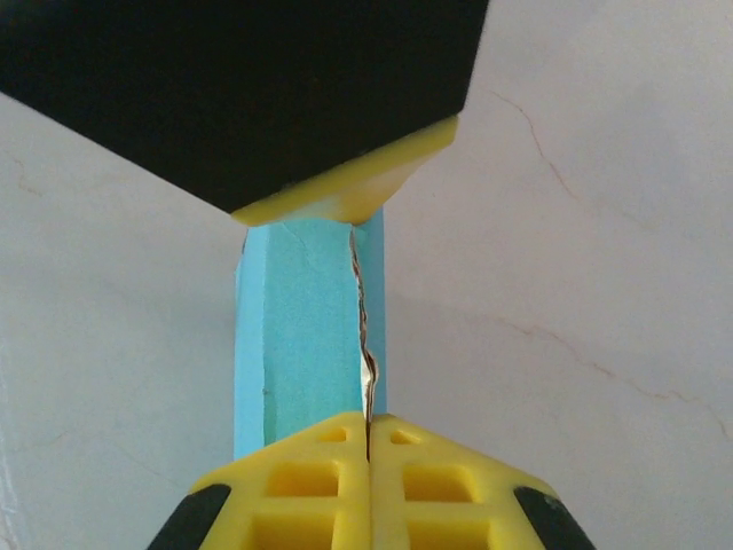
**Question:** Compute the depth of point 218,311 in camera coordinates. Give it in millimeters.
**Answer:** 226

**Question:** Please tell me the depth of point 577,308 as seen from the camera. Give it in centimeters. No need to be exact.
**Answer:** 29

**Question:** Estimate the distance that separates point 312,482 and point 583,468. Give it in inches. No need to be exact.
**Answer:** 10

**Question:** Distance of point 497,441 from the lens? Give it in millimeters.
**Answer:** 253

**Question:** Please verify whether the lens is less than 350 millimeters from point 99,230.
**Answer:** yes

